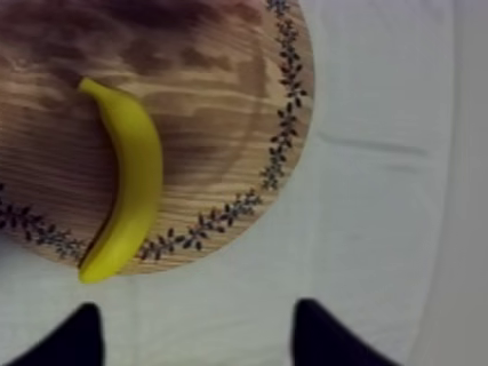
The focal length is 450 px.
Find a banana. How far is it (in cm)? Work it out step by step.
Location: (129, 126)
Edges: (121, 92), (121, 268)
Span in pixels = 268 - 92 = 176 px
Actual span ~ 12.3 cm
Distance from the camera = focal length * actual span / span in pixels = 450 * 12.3 / 176 = 31.4 cm
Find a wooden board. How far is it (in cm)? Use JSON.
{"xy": [209, 57], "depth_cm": 33.2}
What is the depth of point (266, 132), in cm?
35.8
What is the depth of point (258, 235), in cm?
38.7
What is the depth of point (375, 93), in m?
0.398
